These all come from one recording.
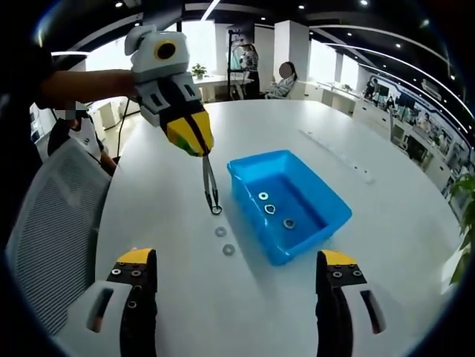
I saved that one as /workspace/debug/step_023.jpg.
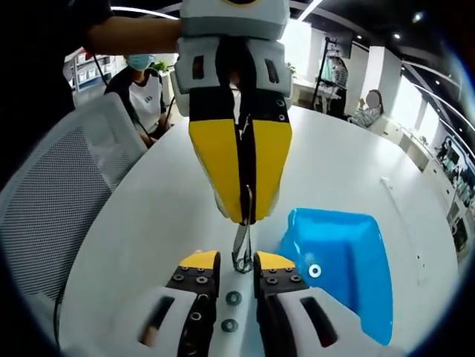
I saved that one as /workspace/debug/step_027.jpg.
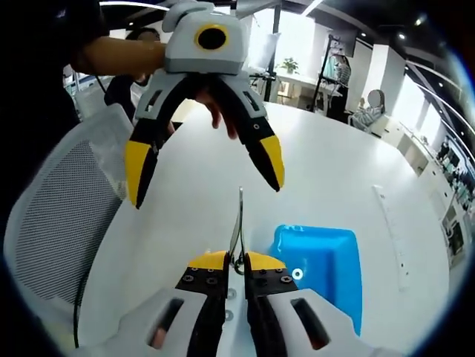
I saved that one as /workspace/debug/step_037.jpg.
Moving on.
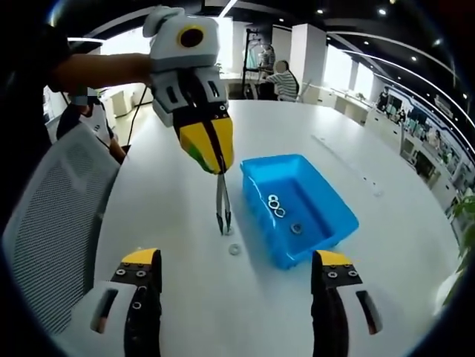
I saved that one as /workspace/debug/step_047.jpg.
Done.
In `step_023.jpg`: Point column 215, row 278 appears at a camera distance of 16.0 centimetres.
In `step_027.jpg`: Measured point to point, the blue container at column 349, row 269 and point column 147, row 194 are 29.6 centimetres apart.
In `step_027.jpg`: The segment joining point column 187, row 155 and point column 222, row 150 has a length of 23.9 centimetres.
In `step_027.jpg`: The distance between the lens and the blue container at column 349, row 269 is 13.7 centimetres.
